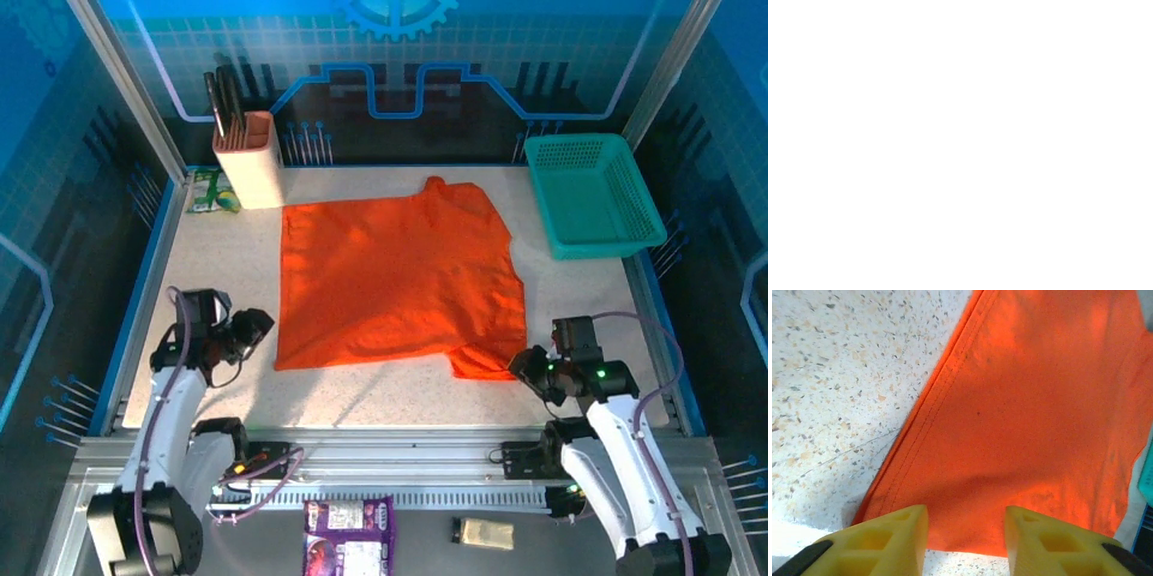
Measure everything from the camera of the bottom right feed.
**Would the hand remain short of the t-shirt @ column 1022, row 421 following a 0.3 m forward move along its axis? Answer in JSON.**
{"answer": false}

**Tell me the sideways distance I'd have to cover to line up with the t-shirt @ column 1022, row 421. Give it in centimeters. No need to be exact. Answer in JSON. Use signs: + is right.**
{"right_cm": 6}

